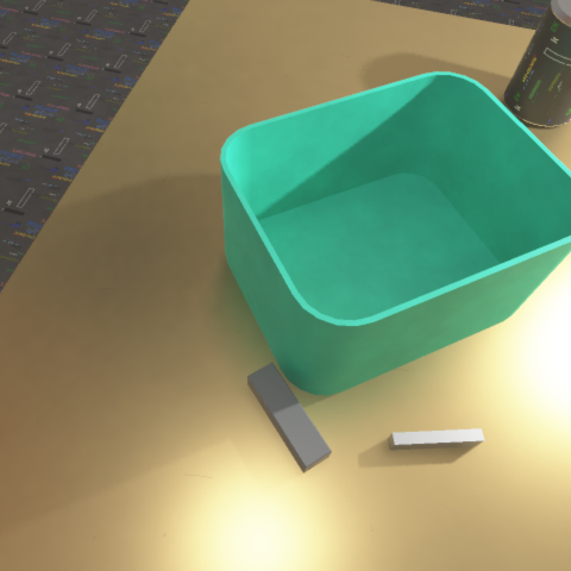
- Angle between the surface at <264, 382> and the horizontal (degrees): 0
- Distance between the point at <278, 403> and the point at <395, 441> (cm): 8.4
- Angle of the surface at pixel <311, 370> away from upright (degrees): 0
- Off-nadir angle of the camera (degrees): 32
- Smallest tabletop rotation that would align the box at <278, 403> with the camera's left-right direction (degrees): 57
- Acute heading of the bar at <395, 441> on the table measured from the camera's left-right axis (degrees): 5
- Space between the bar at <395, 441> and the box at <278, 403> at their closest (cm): 4.4
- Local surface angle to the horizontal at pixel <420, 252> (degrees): 0
